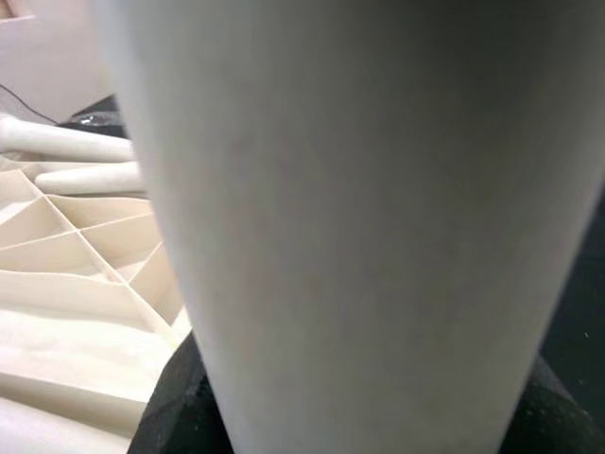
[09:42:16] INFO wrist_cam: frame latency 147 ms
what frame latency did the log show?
147 ms
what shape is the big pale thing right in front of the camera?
it's a long rounded shape that tapers towards the bottom of the photo.
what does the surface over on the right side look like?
dark, almost black
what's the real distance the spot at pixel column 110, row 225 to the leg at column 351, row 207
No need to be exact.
around 251 millimetres
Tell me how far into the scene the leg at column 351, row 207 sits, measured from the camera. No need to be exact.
around 43 millimetres
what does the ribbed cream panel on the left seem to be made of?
molded plastic
